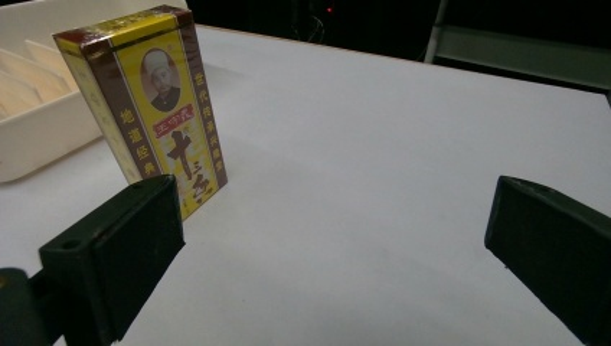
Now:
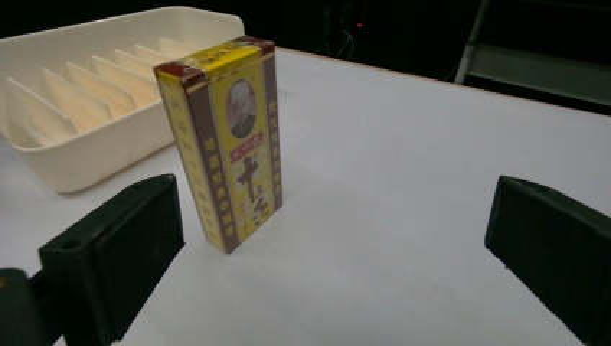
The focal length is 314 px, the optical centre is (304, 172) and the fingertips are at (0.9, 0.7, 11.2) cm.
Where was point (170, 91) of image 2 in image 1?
[74, 60]
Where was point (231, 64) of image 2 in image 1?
[139, 31]
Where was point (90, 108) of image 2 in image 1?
[19, 93]
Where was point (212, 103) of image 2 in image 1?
[123, 72]
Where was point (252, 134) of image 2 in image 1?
[179, 107]
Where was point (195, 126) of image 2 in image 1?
[105, 96]
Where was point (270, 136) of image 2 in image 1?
[201, 110]
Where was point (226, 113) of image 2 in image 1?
[142, 84]
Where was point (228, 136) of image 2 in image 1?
[148, 108]
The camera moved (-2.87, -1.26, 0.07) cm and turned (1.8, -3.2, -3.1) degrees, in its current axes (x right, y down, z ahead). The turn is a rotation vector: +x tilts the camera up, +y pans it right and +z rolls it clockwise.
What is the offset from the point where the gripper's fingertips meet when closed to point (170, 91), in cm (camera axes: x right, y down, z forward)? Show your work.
In image 1: (74, 60)
Lens distortion: small
With the camera's turn undone = (74, 60) rotated by (-1.8, 3.2, 3.1) degrees = (108, 64)
Disparity in x = 108 - 170 = -62 px
Pixels from centre = 108 - 304 = -196 px
Depth = (focal length * move right - pixels from centre * move ahead) / disparity = (314 * (-2.87) - (-196) * 0.07) / (-62) = (-901.18 - (-13.72)) / (-62) = -887.46 / (-62) = 14.3 cm
Right of the camera = (x - centre x) * depth / focal length = (170 - 304) * 14.3 / 314 = -6.1 cm
Down from the camera = (y - centre y) * depth / focal length = (91 - 172) * 14.3 / 314 = -3.7 cm
From the fingertips = (right, down, depth) - fingertips = (-6.1, -3.7, 14.3) - (0.9, 0.7, 11.2) = (-7.0, -4.4, 3.1) cm
Would closing now pinch that exact spot? no
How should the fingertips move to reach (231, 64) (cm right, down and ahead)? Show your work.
In image 1: (139, 31)
Lens distortion: small
With the camera's turn undone = (139, 31) rotated by (-1.8, 3.2, 3.1) degrees = (170, 38)
Disparity in x = 170 - 231 = -61 px
Pixels from centre = 170 - 304 = -134 px
Depth = (focal length * move right - pixels from centre * move ahead) / disparity = (314 * (-2.87) - (-134) * 0.07) / (-61) = (-901.18 - (-9.38)) / (-61) = -891.8 / (-61) = 14.6 cm
Right of the camera = (x - centre x) * depth / focal length = (231 - 304) * 14.6 / 314 = -3.4 cm
Down from the camera = (y - centre y) * depth / focal length = (64 - 172) * 14.6 / 314 = -5.0 cm
From the fingertips = (right, down, depth) - fingertips = (-3.4, -5.0, 14.6) - (0.9, 0.7, 11.2) = (-4.3, -5.7, 3.4) cm
Would closing now pinch that exact spot? no
